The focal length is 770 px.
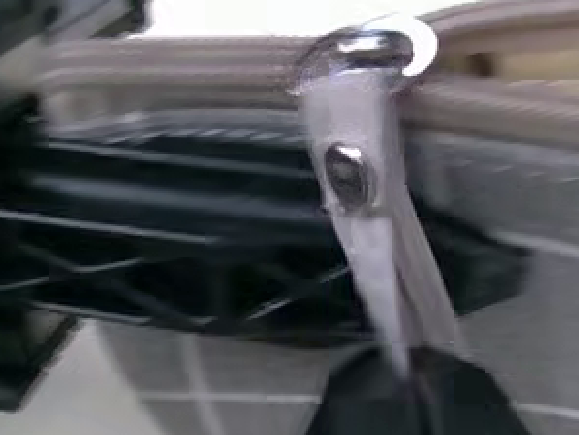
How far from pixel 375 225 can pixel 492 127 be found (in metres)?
0.019

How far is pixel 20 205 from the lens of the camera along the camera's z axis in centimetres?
9.8

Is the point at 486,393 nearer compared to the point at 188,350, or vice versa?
the point at 486,393

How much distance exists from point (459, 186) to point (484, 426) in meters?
0.029

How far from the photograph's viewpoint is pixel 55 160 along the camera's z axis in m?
0.099

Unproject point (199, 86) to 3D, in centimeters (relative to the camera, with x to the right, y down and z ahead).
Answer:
(-1.1, -1.5, 9.5)

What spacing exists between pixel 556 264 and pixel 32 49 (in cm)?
8.0

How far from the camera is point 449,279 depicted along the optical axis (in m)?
0.093

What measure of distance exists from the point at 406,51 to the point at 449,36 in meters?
0.011

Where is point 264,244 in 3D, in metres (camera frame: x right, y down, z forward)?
(-0.003, 0.003, 0.088)

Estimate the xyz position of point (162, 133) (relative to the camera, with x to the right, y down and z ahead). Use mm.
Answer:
(-15, -10, 96)

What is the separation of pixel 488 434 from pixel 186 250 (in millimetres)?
40

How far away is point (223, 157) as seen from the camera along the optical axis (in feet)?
0.303

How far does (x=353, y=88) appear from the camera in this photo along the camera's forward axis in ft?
0.252

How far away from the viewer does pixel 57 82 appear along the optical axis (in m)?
0.097

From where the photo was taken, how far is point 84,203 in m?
0.097

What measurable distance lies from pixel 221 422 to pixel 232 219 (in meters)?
0.052

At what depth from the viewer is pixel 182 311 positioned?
0.317 feet

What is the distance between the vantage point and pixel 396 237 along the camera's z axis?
84 mm
